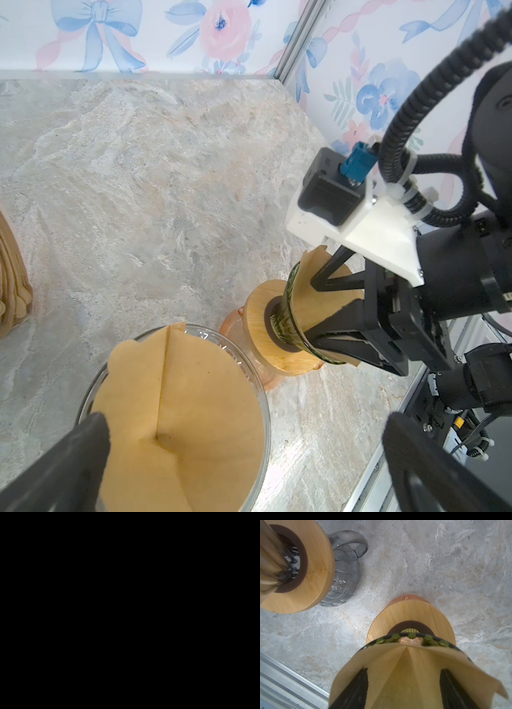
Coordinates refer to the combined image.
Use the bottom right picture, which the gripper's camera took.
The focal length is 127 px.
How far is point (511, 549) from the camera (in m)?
0.220
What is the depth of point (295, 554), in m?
0.124
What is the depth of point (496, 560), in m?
0.223
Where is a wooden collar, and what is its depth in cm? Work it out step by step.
Pixel: (409, 614)
Opposite edges: (374, 619), (447, 620)
Size in pixels = √((447 − 374)² + (620 − 619)²) = 73 px
Physical size ≈ 7.9 cm
Depth = focal length × physical size / size in pixels = 127 × 7.9 / 73 = 13.7 cm
